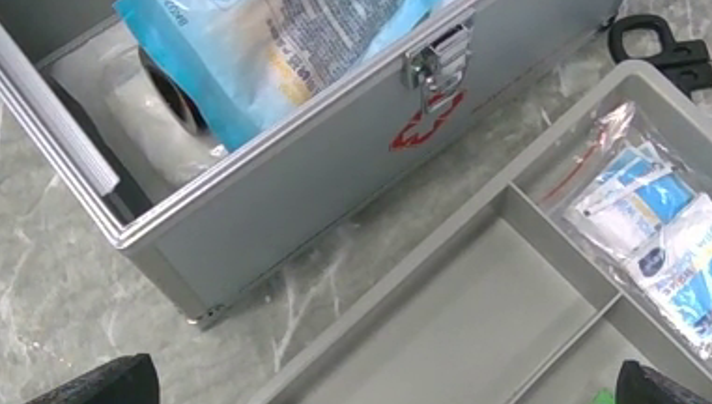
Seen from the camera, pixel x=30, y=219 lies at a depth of 37.8 cm.
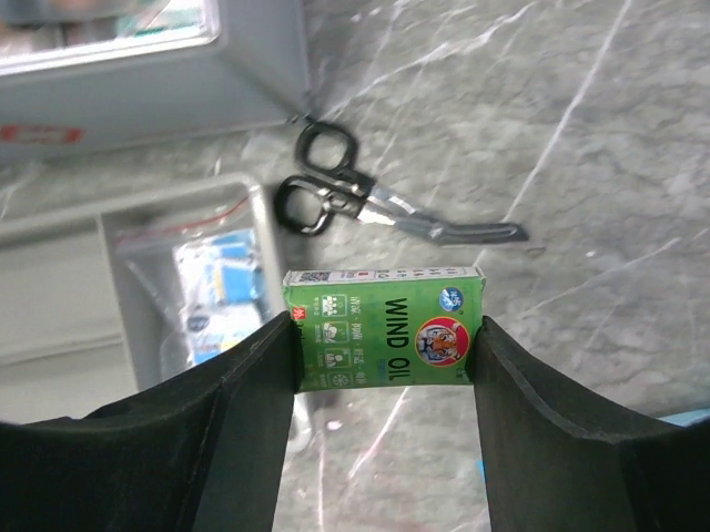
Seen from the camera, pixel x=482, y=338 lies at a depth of 12.3 cm.
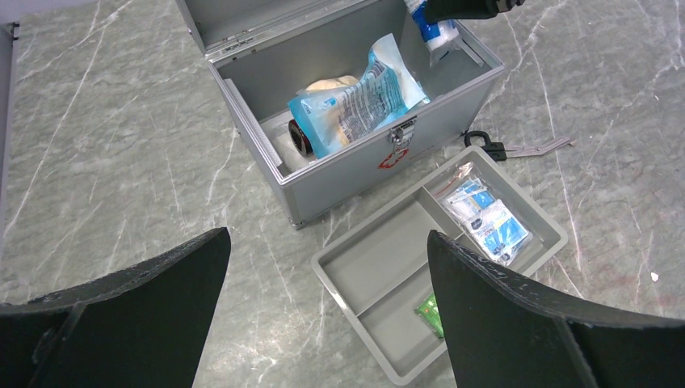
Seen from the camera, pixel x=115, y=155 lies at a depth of 43.2 cm.
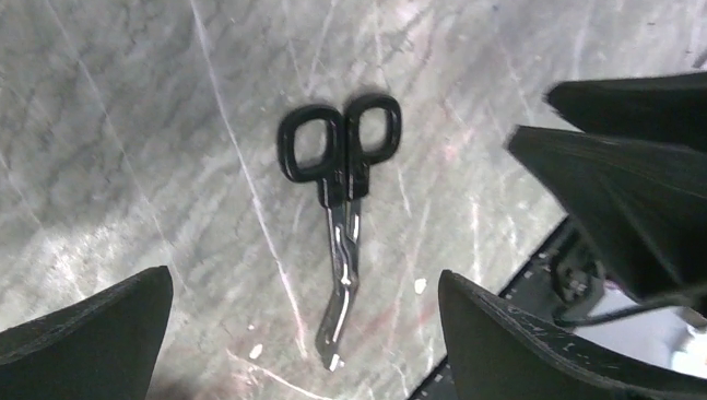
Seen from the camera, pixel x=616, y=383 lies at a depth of 6.5 cm.
